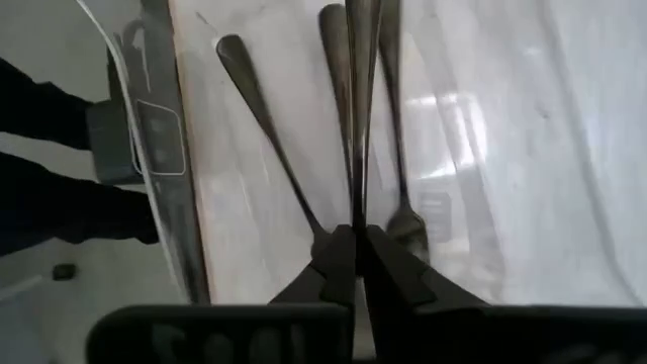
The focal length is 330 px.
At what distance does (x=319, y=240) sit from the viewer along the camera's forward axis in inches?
8.36

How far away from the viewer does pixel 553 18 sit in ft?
0.636

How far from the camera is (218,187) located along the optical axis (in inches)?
8.77

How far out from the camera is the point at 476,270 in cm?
20.2

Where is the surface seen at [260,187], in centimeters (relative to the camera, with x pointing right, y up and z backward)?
(-4.5, -0.2, -21.9)

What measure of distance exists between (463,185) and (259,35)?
0.163 m

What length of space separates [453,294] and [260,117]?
0.180 m

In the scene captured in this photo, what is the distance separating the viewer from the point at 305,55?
212 millimetres

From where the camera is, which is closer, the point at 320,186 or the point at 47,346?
the point at 320,186

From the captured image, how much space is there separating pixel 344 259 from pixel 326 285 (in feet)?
0.045

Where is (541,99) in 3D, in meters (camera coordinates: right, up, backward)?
(0.129, 0.051, -0.196)

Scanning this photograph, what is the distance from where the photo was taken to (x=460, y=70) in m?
0.201

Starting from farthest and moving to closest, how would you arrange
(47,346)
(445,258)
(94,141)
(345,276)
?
1. (47,346)
2. (445,258)
3. (94,141)
4. (345,276)

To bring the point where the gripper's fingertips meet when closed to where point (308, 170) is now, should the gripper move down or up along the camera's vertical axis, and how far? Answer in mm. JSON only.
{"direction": "up", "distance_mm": 27}

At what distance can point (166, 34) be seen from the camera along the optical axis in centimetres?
22.3

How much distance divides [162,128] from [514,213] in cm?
22.1

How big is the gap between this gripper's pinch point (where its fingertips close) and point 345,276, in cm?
4.0

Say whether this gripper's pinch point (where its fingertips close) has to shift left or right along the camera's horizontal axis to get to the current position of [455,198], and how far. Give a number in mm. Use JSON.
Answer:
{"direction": "right", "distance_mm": 69}

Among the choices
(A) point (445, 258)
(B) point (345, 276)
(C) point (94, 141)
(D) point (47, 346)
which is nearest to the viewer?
(B) point (345, 276)

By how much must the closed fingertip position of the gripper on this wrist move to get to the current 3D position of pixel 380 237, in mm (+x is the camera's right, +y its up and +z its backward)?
(5, 3, 14)

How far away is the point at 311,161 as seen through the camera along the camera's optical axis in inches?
8.40

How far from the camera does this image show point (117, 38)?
0.634ft

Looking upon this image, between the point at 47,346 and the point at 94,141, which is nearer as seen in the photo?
the point at 94,141

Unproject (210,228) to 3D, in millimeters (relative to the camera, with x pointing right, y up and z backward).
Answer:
(-80, -30, -224)

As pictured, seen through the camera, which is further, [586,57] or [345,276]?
[586,57]

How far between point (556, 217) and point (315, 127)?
157mm

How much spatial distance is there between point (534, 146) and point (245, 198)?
0.185 metres
